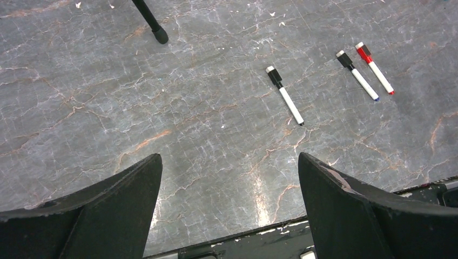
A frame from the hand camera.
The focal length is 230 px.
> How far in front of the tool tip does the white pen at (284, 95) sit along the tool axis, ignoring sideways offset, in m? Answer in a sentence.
The approach-axis offset between the TCP and the white pen at (284, 95) is 0.209 m.
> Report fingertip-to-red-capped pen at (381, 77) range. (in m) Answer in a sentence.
The straight-line distance between the gripper tips and the red-capped pen at (381, 77) is 0.413 m.
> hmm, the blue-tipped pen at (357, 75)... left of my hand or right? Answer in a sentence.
Horizontally, the blue-tipped pen at (357, 75) is offset from the gripper to the right.
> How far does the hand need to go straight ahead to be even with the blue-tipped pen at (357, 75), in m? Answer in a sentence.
In the pointing direction, the distance still to close between the jaws and the blue-tipped pen at (357, 75) is 0.261 m.
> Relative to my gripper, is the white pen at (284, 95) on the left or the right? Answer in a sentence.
From the hand's current position, the white pen at (284, 95) is to the right.
